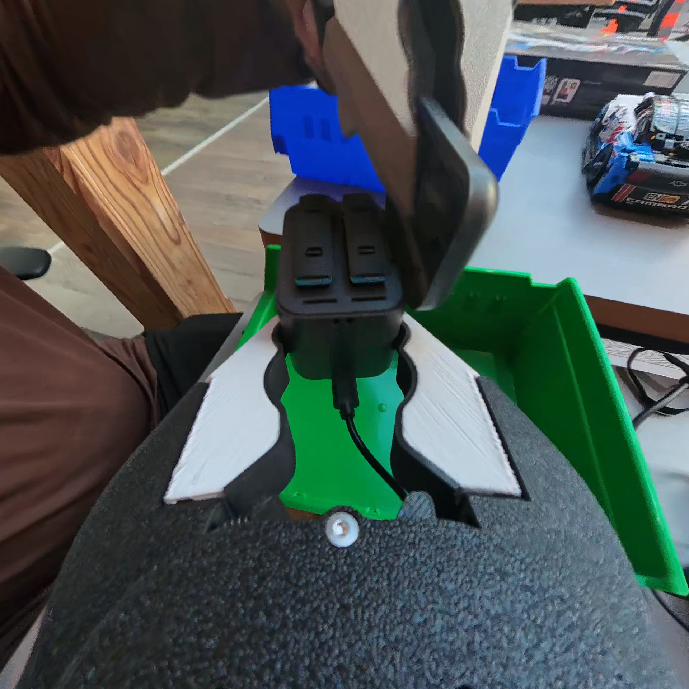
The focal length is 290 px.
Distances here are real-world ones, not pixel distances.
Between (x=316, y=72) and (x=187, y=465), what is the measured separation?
21.6cm

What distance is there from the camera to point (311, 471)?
25.9cm

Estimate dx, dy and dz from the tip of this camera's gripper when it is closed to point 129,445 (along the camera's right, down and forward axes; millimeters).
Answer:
(-256, 135, 193)

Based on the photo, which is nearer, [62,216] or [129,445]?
[129,445]

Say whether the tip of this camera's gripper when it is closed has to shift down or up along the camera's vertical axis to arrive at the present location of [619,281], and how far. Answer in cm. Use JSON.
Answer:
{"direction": "up", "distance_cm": 4.8}

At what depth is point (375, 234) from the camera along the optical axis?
110mm

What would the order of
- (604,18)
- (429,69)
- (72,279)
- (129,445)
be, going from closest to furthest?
1. (429,69)
2. (129,445)
3. (72,279)
4. (604,18)

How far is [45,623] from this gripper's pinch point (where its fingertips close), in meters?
0.131

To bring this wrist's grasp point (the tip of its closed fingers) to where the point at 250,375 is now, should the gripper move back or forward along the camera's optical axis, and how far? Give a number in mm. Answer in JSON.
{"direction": "back", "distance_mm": 59}

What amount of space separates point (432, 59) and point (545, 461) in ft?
0.474

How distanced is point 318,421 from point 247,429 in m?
0.218

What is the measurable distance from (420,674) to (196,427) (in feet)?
0.214

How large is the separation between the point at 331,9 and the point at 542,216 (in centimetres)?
35.8

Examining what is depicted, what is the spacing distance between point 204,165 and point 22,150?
2.317 metres

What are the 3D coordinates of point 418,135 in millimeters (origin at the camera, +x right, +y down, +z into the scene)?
(26, -73, 100)

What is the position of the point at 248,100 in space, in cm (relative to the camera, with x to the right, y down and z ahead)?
(-98.9, -251.3, 298.0)

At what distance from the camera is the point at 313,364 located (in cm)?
12.0

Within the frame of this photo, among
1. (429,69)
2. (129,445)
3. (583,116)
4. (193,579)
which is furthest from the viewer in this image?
(583,116)

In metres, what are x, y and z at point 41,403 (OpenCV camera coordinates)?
(-0.287, 0.056, 0.274)

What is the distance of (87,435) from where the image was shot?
0.306 metres

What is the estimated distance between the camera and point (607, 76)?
0.473m

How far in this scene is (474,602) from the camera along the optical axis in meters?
0.043

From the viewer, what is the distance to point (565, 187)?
38.6cm

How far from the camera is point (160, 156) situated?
2233 mm

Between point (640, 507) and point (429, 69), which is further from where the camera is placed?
point (640, 507)

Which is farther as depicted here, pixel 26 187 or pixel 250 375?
pixel 26 187

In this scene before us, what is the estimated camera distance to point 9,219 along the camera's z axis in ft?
5.806
